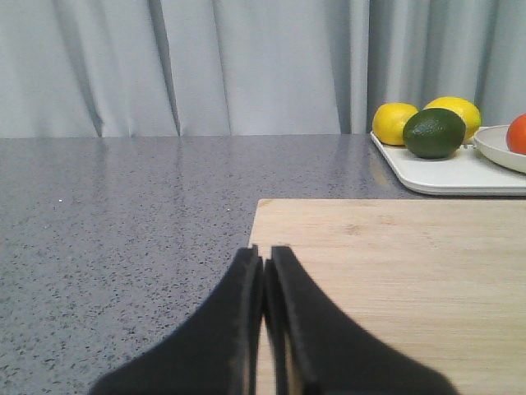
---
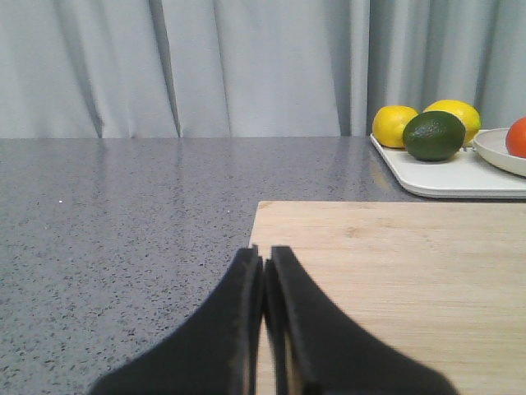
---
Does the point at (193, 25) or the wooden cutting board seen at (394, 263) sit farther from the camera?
The point at (193, 25)
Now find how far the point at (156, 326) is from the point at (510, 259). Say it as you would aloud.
Two hundred forty-two millimetres
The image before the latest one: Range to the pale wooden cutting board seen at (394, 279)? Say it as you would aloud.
Two hundred fifty-nine millimetres
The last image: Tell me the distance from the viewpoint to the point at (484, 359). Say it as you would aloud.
One hundred ninety-nine millimetres
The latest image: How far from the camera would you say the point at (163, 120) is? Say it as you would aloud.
Six hundred ninety-four millimetres
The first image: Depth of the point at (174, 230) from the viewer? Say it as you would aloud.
Three hundred sixty-seven millimetres
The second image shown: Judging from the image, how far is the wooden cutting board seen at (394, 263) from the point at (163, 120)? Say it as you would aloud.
Five hundred sixteen millimetres
